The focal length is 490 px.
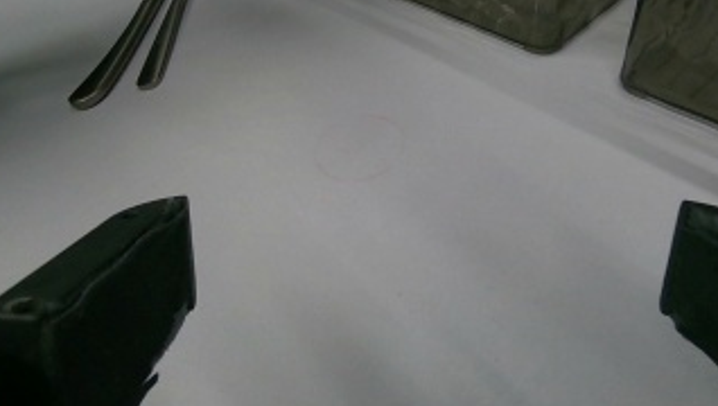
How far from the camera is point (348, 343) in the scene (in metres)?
0.157

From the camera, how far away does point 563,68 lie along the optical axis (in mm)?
216

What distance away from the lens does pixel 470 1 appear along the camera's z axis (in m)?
0.238

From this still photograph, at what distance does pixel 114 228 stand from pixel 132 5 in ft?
1.084

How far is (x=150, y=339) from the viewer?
0.244 ft

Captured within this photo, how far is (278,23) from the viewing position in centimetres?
29.0

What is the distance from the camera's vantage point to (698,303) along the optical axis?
7.6cm

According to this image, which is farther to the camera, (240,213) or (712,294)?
(240,213)

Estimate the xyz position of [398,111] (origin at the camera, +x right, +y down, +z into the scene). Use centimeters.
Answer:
(1.8, -4.2, 22.0)

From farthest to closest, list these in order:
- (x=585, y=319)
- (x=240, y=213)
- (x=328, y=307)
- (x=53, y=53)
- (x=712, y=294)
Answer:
(x=53, y=53) > (x=240, y=213) > (x=328, y=307) > (x=585, y=319) > (x=712, y=294)

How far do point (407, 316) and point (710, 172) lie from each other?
0.389 ft

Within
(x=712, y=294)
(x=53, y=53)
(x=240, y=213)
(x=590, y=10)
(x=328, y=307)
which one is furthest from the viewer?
(x=53, y=53)

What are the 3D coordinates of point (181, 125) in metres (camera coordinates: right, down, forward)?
(-0.088, -0.039, 0.246)

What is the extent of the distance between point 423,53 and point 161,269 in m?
0.198

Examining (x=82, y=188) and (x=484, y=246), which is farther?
(x=82, y=188)

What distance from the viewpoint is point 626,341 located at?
0.458ft

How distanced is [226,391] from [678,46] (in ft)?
0.642

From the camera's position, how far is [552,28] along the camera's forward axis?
0.706 feet

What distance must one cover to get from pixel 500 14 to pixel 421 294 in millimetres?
144

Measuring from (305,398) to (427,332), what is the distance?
41 millimetres

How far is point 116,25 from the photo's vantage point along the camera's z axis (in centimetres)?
32.9

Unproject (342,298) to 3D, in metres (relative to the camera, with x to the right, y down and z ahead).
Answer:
(-0.005, 0.032, 0.168)

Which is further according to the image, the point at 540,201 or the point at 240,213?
the point at 240,213
